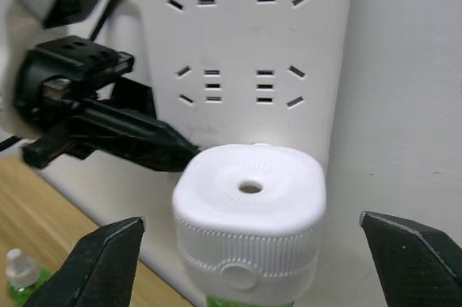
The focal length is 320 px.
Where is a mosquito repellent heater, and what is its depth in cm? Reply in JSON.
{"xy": [249, 221], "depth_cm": 10.2}
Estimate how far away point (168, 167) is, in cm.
16.5
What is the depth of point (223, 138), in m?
0.163
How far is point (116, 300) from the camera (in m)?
0.078
